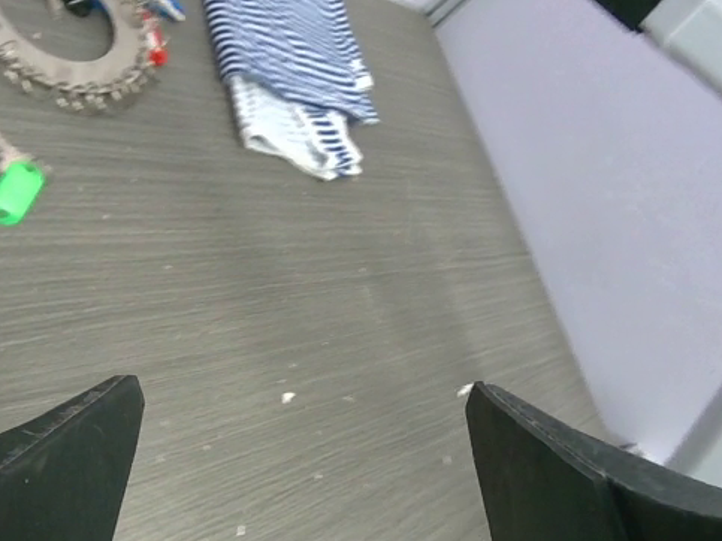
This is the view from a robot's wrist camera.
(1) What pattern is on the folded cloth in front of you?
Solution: Blue and white stripes
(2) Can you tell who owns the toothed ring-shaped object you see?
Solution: No, I can't tell who owns it from what I see.
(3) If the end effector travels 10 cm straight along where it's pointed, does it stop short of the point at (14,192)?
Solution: yes
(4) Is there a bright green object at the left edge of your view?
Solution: Yes, there is
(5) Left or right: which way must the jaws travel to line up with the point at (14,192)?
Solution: Relative to my fingers, the point at (14,192) is on my left.
